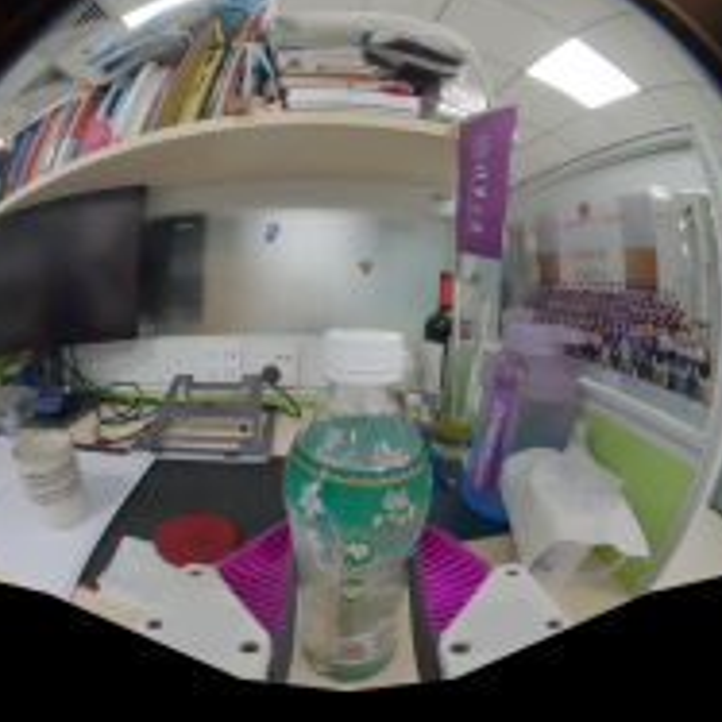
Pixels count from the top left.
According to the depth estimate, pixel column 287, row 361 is 64.1 centimetres from the camera.
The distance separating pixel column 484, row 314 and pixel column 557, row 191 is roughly 21.9 centimetres.
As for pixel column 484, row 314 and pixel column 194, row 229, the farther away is pixel column 194, row 229.
